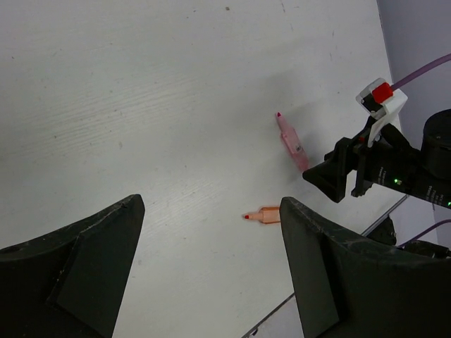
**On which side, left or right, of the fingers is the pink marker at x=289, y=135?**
My answer: right.

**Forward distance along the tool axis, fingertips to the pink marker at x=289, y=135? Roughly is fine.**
Around 0.26 m to go.

